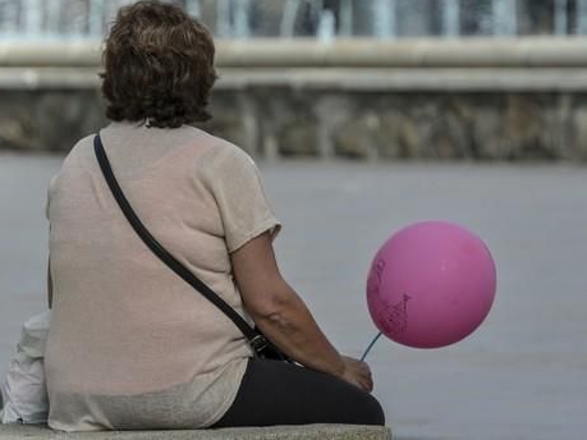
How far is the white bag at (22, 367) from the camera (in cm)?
821.9
